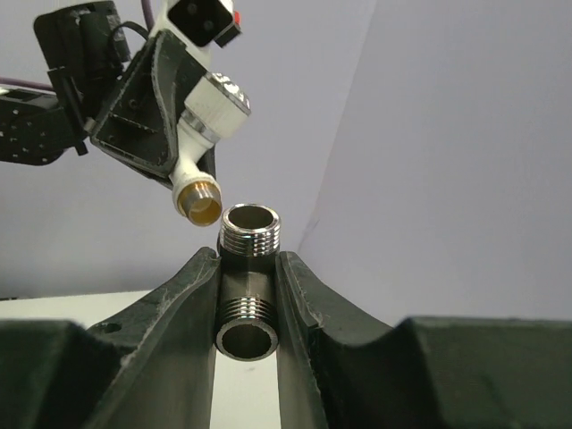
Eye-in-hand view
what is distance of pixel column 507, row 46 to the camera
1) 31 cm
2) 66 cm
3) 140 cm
2
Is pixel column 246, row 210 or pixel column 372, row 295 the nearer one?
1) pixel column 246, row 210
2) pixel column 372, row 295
1
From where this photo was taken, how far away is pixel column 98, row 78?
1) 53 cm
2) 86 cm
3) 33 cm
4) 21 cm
3
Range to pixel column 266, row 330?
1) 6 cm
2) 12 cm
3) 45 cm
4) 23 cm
2
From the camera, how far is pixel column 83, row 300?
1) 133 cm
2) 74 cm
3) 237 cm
2
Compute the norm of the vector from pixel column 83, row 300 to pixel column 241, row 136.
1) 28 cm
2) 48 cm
2
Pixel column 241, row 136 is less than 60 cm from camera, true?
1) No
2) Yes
1
